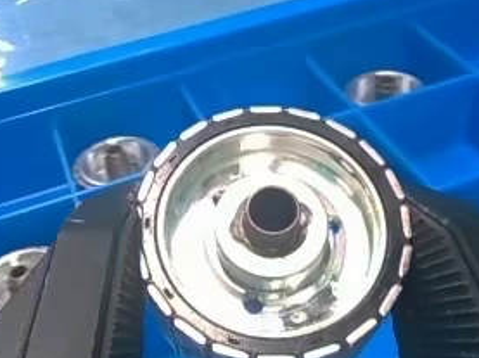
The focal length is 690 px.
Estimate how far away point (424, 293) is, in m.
0.081
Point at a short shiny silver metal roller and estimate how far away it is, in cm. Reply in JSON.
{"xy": [270, 241], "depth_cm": 8.3}
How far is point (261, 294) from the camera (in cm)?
8.3
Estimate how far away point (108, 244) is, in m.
0.081
